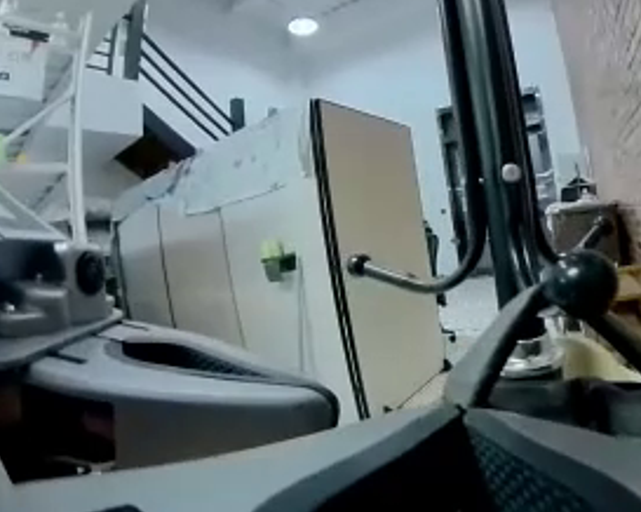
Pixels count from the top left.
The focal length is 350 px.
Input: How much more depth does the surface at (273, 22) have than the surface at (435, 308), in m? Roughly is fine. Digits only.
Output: 2.1
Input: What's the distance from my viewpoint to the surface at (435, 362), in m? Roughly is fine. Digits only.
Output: 2.1
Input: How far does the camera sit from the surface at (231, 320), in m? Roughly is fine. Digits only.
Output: 2.1
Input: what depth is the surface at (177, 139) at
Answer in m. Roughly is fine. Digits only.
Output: 3.1
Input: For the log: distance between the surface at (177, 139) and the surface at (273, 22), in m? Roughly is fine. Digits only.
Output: 2.3
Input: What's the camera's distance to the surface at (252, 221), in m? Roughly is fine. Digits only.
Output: 1.9
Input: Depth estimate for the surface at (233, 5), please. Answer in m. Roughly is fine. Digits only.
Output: 3.7
